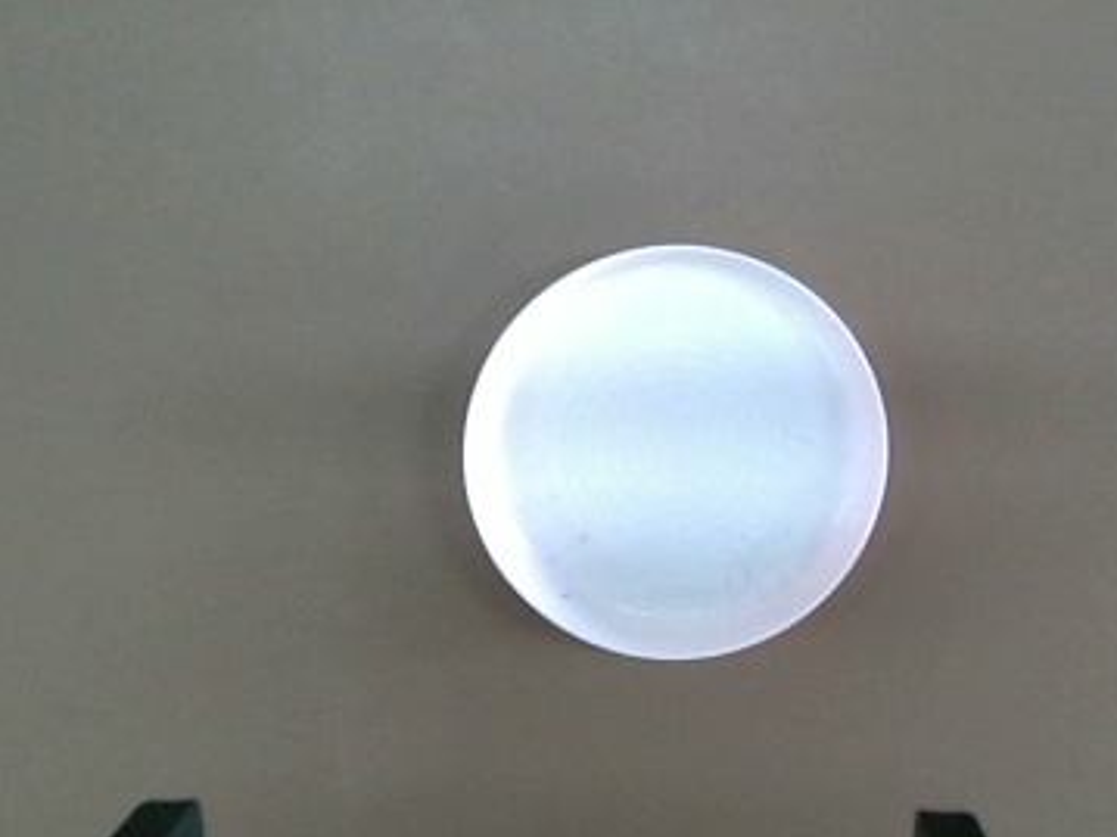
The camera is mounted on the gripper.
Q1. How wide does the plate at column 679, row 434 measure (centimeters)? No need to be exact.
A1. Approximately 19 centimeters.

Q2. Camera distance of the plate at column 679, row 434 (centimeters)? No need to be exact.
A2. Approximately 54 centimeters.

